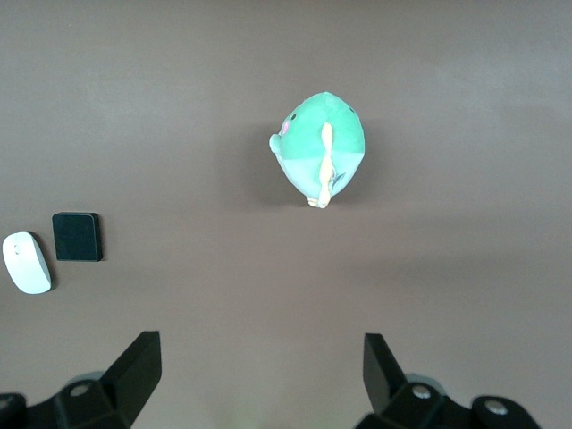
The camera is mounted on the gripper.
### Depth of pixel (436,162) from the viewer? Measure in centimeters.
56.8

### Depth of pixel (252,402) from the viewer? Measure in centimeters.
65.7

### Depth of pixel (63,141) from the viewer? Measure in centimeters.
56.8

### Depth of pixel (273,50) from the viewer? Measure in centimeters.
53.7

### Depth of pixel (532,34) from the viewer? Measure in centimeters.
52.9

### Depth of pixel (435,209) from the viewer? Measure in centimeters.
58.2

